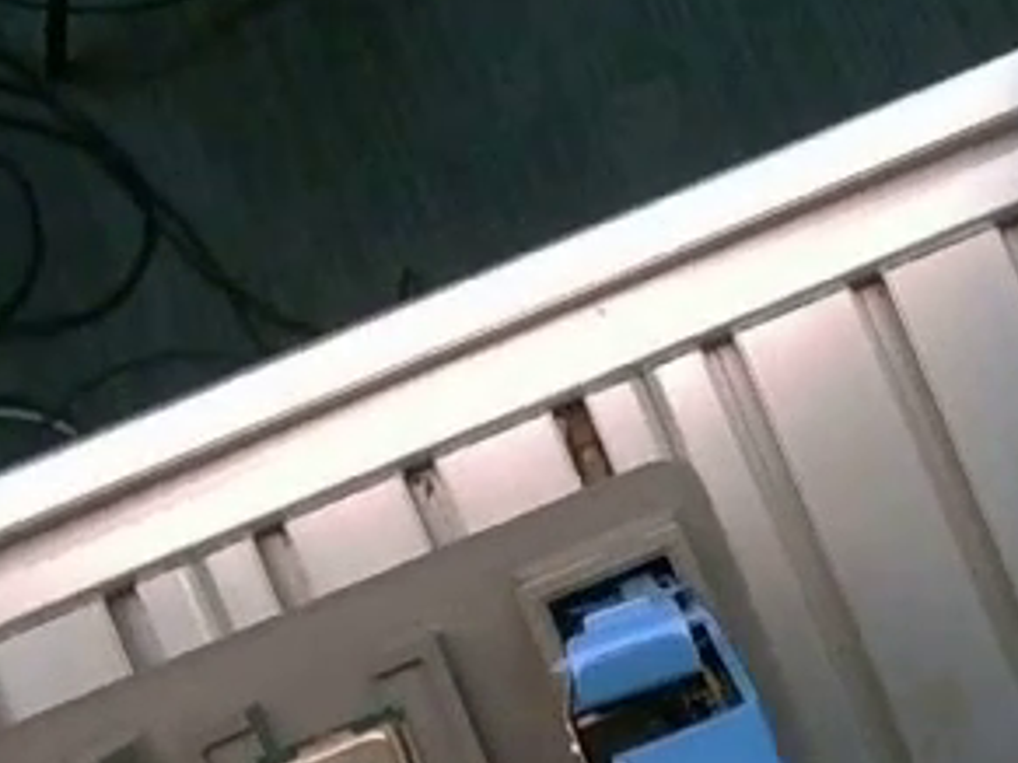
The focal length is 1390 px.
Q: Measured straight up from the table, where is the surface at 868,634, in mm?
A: 0
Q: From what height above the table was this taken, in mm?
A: 343
